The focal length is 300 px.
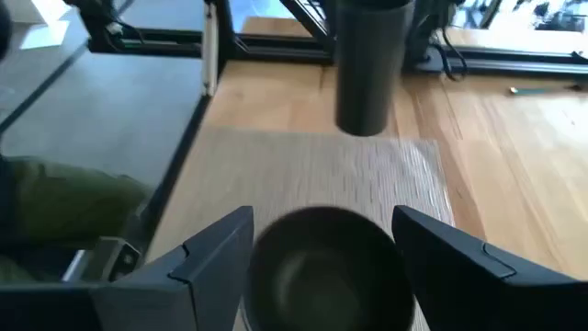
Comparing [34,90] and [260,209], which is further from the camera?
[34,90]

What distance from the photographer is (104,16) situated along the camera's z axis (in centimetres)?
56.8

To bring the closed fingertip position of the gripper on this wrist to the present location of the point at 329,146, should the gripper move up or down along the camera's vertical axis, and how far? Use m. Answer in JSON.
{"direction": "up", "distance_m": 0.050}

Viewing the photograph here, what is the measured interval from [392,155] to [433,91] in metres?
0.188

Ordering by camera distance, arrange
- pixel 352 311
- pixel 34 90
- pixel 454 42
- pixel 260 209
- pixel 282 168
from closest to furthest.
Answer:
pixel 352 311, pixel 260 209, pixel 282 168, pixel 454 42, pixel 34 90

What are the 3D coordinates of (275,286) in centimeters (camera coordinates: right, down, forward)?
(-2.5, 12.2, 30.2)

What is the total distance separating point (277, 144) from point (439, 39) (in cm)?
43.1

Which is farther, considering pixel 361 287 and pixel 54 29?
pixel 54 29

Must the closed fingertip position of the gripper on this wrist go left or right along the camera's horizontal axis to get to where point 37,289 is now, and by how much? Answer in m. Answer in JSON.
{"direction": "left", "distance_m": 0.041}

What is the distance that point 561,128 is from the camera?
0.488m

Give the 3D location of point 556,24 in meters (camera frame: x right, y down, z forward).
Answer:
(2.060, -1.148, 2.366)

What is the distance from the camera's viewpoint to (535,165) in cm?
43.7

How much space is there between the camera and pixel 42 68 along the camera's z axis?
2.190m

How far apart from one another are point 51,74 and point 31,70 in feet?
0.600

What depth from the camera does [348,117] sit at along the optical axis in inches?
12.79

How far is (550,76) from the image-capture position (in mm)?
567

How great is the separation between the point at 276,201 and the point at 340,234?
11.8cm

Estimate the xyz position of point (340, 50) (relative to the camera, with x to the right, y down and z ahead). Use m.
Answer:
(0.038, -0.111, 0.281)

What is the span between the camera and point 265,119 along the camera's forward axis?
494mm

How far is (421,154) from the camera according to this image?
1.470 ft

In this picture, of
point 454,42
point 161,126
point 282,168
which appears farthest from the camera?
point 161,126

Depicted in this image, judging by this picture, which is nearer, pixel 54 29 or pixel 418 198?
pixel 418 198

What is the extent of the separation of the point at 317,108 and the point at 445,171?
0.742 ft

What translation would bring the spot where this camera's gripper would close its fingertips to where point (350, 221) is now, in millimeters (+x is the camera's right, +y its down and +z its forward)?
(40, 35, 187)

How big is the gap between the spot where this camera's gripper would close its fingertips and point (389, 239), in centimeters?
19.1

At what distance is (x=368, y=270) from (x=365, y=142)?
22.3 centimetres

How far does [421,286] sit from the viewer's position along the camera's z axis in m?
0.088
